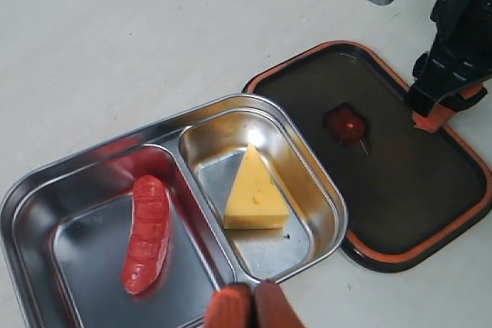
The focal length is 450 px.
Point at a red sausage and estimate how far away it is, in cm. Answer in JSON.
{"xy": [146, 233], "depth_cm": 33.6}
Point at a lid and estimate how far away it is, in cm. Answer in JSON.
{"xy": [412, 182], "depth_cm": 39.4}
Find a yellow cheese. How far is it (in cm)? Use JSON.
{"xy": [256, 191], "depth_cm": 35.2}
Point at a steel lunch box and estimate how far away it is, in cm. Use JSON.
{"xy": [21, 273], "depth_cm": 29.2}
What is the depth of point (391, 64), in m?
0.461
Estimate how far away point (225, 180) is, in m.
0.387
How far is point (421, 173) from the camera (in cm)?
39.8
